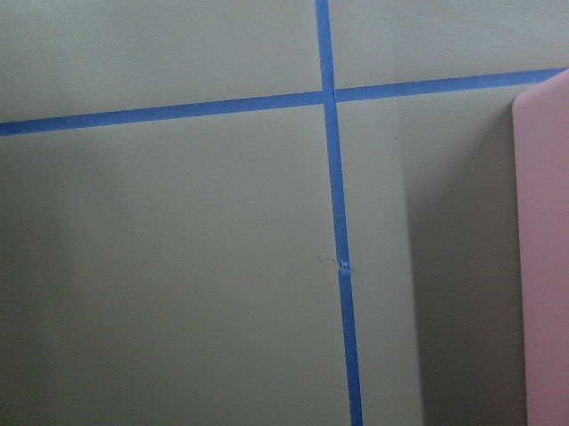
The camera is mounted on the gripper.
Could you check if the surface at (x=131, y=124) is closer to the camera than 20cm? -> no
Is the camera more than 62cm away from the surface at (x=482, y=314)? -> no
From the camera, how far is the surface at (x=260, y=123)? -> 31.9cm
How far back from the lens is the surface at (x=36, y=287)? -> 33.0cm
Looking at this photo, what's the depth of the surface at (x=197, y=362)? -> 33.6cm
Where along the depth axis is the surface at (x=388, y=169), counting from the camera? -> 32.3cm
Tell me the distance between the camera and the surface at (x=87, y=59). -> 31.5cm
How far is it from the surface at (x=36, y=287) over to the surface at (x=388, y=169)? -> 29.6cm
